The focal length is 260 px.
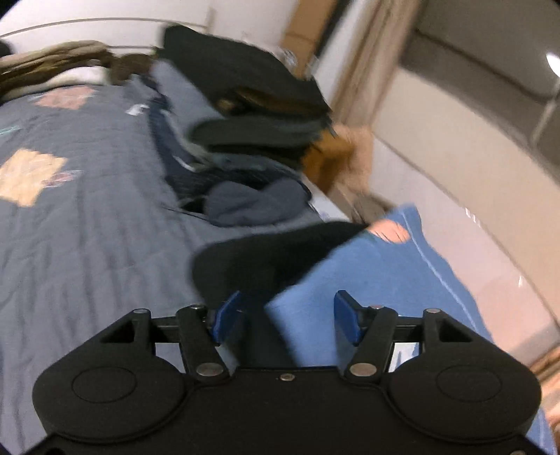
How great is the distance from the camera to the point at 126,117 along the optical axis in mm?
533

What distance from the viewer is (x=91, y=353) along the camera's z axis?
0.052 metres

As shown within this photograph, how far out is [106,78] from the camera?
2.369ft

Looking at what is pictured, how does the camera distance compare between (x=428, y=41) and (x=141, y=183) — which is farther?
(x=428, y=41)

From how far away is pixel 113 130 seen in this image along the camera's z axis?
1.544 feet

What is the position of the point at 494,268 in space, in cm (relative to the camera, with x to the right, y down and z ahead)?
(86.5, 15.7, 83.4)

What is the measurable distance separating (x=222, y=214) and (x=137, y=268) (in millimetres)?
148

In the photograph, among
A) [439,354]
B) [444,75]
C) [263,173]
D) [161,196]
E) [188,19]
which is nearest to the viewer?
[439,354]

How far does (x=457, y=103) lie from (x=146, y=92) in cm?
113.4

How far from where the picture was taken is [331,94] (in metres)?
1.182

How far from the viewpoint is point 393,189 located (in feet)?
3.647

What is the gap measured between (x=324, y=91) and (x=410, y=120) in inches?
19.14

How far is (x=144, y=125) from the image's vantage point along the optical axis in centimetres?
52.9

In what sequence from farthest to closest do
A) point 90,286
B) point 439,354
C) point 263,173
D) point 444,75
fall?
point 444,75
point 263,173
point 90,286
point 439,354

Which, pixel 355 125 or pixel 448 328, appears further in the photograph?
pixel 355 125

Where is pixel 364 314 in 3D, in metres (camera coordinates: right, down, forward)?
(0.030, 0.033, 0.096)

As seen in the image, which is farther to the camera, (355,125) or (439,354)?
(355,125)

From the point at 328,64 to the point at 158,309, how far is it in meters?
1.410

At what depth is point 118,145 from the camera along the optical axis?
0.432m

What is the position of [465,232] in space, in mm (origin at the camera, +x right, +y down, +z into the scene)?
(736, 7, 904)

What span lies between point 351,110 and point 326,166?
0.343m

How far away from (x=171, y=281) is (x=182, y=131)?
244 millimetres

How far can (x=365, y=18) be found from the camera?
88.1 centimetres
